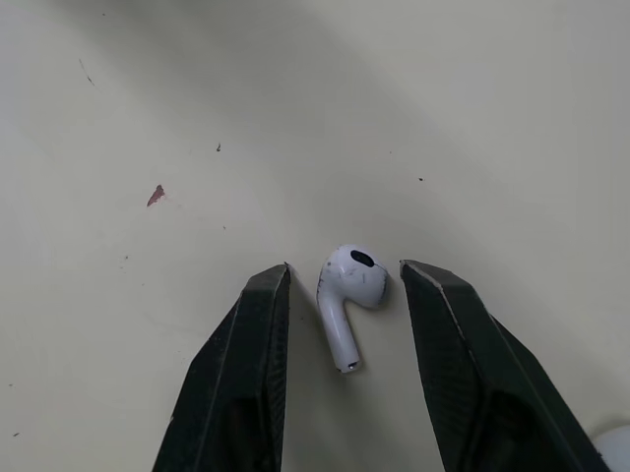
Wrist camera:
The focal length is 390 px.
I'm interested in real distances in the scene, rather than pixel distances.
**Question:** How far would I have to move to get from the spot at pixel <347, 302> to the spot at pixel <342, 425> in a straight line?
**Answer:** 29 millimeters

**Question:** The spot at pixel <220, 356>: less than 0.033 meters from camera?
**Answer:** no

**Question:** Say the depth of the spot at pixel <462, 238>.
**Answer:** 106 millimeters

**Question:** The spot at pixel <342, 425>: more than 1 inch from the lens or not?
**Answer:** yes

